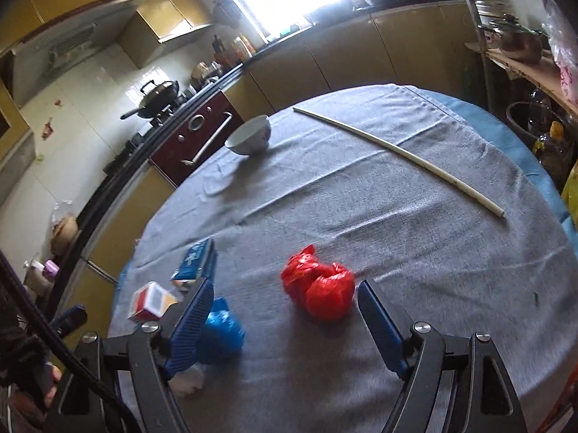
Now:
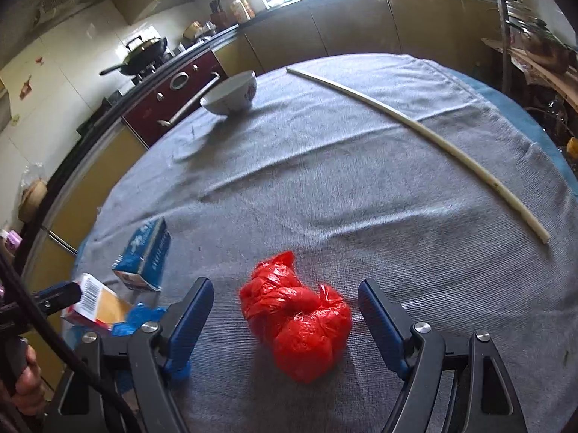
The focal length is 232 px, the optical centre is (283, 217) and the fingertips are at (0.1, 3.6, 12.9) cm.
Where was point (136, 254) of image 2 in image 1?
[193, 266]
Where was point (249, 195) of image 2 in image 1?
[278, 216]
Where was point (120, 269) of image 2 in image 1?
[179, 278]
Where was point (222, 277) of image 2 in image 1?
[263, 275]
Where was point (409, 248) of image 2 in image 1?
[392, 236]
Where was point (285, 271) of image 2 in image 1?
[310, 256]
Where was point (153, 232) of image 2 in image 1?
[205, 248]
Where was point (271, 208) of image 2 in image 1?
[295, 223]
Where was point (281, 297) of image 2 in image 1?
[308, 268]
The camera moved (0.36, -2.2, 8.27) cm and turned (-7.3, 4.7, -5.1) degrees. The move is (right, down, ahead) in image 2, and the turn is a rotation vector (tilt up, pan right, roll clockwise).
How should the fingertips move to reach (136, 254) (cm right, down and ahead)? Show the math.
Same point in image 1: (193, 266)
Lens distortion: too large to triangulate
Estimated depth ~ 20.6 cm
Right of the camera ~ -15.4 cm
Down from the camera ~ 3.9 cm
From the fingertips = (right, down, depth) - fingertips = (-15.4, 3.9, 20.6) - (0.1, 3.6, 12.9) = (-15.5, 0.3, 7.7) cm
Between the fingers? no
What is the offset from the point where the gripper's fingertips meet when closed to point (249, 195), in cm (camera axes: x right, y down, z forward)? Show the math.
Same point in image 1: (278, 216)
Lens distortion: small
Corrected for the turn = (278, 216) rotated by (7.3, -4.7, 5.1) degrees = (260, 185)
Parallax in x = 260 - 249 = 11 px
Pixels from centre = 260 - 283 = -23 px
Depth = (focal length * move right - pixels from centre * move ahead) / parallax = (232 * 0.36 - (-23) * 8.27) / 11 = (83.52 - (-190.21)) / 11 = 273.73 / 11 = 24.9 cm
Right of the camera = (x - centre x) * depth / focal length = (249 - 283) * 24.9 / 232 = -3.6 cm
Down from the camera = (y - centre y) * depth / focal length = (195 - 217) * 24.9 / 232 = -2.4 cm
From the fingertips = (right, down, depth) - fingertips = (-3.6, -2.4, 24.9) - (0.1, 3.6, 12.9) = (-3.7, -6.0, 12.0) cm
Between the fingers? no
